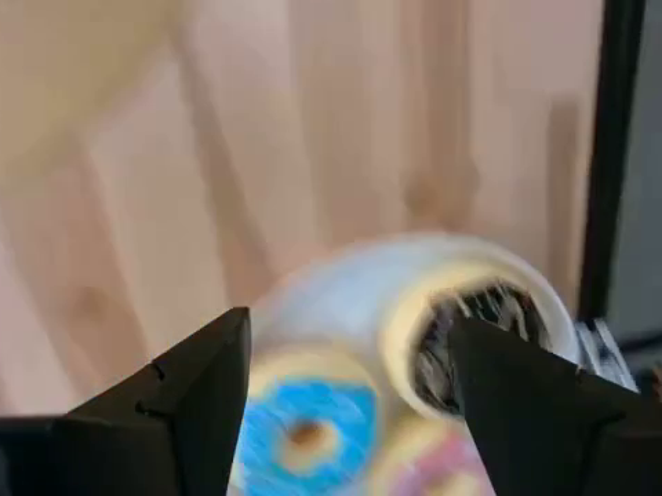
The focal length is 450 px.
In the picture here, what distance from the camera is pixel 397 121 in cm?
20.0

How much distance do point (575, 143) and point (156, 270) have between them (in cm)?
20.9

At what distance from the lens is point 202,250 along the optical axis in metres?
0.201

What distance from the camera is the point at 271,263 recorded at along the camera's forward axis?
0.211 metres

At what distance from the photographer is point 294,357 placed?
20.8cm

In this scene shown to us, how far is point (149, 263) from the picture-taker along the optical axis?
19.9 centimetres

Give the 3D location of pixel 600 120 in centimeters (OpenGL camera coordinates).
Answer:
(13.0, 6.2, -22.0)

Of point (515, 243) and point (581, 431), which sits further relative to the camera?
point (515, 243)

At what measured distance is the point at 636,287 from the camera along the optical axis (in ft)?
4.382

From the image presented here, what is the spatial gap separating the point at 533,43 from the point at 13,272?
250mm

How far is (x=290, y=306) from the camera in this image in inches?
8.12

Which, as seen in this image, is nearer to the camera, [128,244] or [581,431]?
[581,431]

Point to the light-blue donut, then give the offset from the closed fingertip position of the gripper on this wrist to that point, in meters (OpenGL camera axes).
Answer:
(308,430), offset (-0.017, -0.065, -0.096)

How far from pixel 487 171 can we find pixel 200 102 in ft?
0.443

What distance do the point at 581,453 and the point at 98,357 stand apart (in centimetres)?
20.9

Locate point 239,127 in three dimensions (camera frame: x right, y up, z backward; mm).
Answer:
(-39, 51, -187)

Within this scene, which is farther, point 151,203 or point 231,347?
point 151,203

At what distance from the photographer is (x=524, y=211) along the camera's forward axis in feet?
0.749
